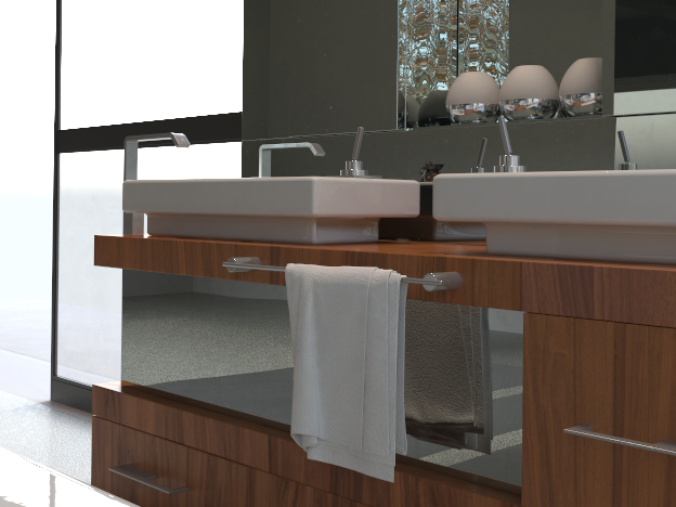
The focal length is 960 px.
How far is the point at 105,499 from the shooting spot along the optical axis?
94 centimetres

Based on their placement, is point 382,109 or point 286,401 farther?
point 382,109

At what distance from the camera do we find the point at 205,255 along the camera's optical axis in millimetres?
2200

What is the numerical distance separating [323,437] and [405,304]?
0.29m

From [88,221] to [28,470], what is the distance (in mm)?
5213

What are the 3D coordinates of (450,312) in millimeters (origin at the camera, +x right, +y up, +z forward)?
(202, -106, 1772)

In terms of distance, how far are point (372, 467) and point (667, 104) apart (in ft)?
2.94

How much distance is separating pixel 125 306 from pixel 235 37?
10.1 feet

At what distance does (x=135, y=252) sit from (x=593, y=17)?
124 cm

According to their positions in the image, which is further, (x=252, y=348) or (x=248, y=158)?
(x=248, y=158)

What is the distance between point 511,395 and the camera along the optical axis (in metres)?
1.69

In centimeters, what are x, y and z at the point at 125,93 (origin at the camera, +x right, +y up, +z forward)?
(-132, 99, 585)

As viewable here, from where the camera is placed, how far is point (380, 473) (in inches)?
67.3

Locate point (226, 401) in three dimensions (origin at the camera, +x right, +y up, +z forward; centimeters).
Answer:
(-26, -34, 223)

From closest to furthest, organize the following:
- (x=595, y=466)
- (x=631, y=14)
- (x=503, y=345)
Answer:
(x=595, y=466)
(x=503, y=345)
(x=631, y=14)

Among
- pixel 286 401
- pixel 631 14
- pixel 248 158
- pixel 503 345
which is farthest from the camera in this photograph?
pixel 248 158

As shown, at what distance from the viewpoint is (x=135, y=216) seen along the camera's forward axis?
274 centimetres

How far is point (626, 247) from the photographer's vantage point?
1594 millimetres

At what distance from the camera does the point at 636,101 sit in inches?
76.3

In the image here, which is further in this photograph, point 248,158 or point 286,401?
point 248,158

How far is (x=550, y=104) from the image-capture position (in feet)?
7.16

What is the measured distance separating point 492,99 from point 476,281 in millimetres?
751

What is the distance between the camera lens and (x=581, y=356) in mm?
1536
